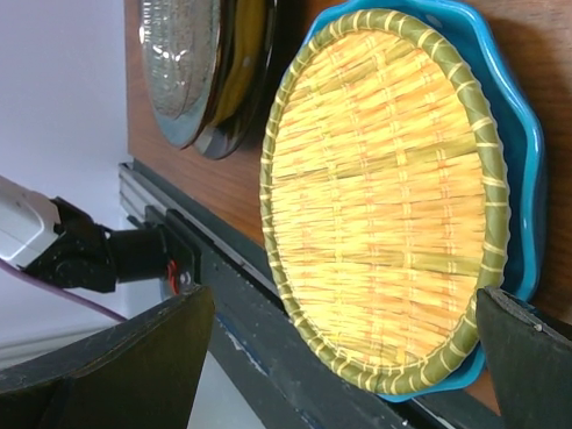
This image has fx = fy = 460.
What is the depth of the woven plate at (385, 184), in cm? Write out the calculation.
Real size ≈ 16.6 cm
Edges: (372, 11), (397, 393)
Size in the image = √((397 − 372)² + (393 − 11)²) = 383 px
Depth = focal length × real size / size in the image = 460 × 16.6 / 383 = 19.9 cm
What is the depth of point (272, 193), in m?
0.287
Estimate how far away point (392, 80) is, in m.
0.199
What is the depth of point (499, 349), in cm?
12.7
